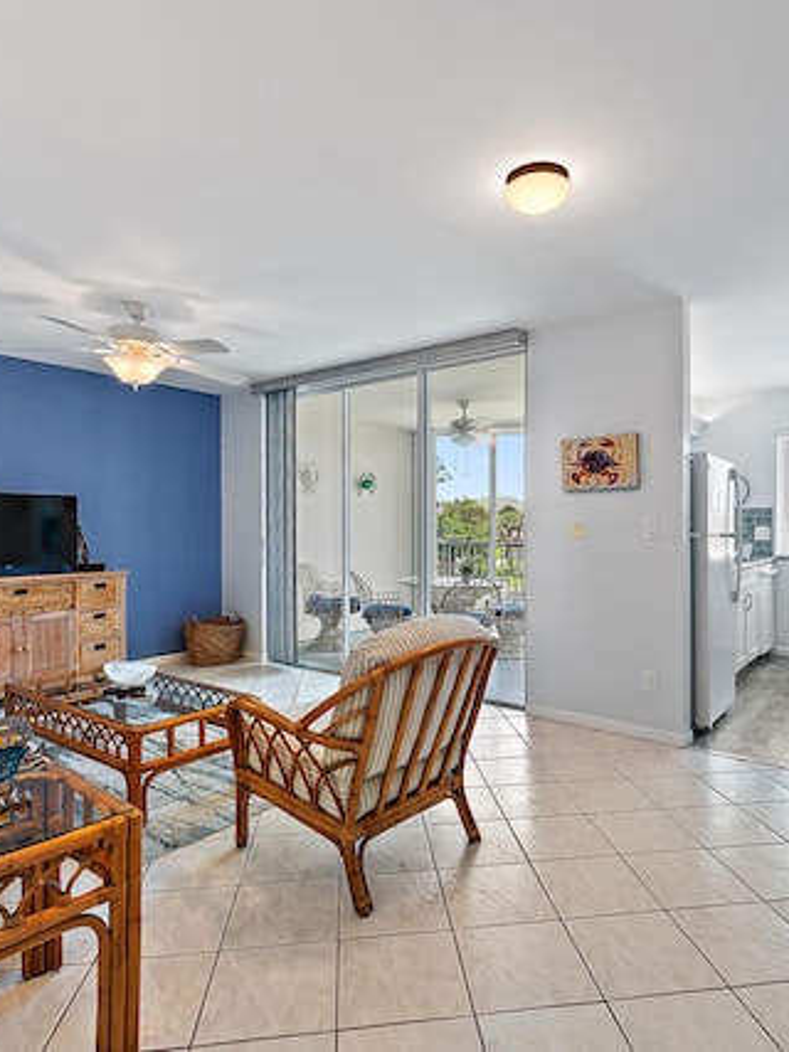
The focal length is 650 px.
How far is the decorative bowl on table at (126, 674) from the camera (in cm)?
323.0
